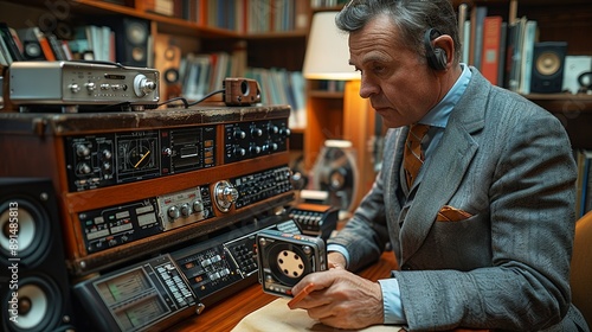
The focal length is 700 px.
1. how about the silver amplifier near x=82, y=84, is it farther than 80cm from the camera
yes
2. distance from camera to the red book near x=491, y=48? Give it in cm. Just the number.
232.1
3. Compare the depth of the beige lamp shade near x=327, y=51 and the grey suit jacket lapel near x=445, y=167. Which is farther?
beige lamp shade
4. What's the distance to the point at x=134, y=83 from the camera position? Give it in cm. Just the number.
135.9
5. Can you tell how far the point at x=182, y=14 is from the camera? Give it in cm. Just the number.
262.3
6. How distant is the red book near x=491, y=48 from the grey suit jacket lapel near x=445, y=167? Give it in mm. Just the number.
1019
